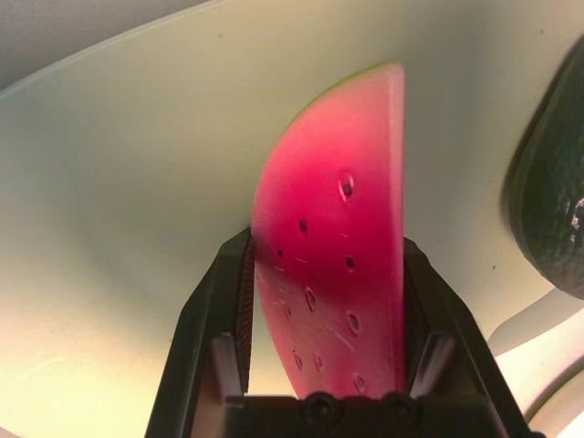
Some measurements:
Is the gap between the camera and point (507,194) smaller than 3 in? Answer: No
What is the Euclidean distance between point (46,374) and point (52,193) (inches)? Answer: 2.9
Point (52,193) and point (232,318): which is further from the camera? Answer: point (52,193)
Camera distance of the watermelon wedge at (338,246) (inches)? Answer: 3.5
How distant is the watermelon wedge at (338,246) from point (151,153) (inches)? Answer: 2.3
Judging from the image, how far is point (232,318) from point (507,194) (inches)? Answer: 4.5
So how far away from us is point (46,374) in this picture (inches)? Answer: 5.1
